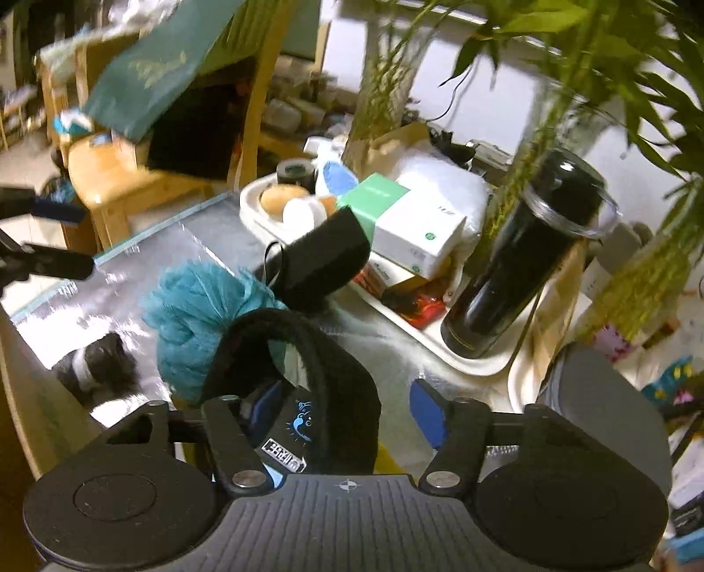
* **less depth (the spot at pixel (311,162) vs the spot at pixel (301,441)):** the spot at pixel (301,441)
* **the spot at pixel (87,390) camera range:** 23.3 cm
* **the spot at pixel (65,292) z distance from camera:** 30.8 cm
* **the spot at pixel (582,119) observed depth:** 24.3 cm
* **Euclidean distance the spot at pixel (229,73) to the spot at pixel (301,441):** 72.5 cm
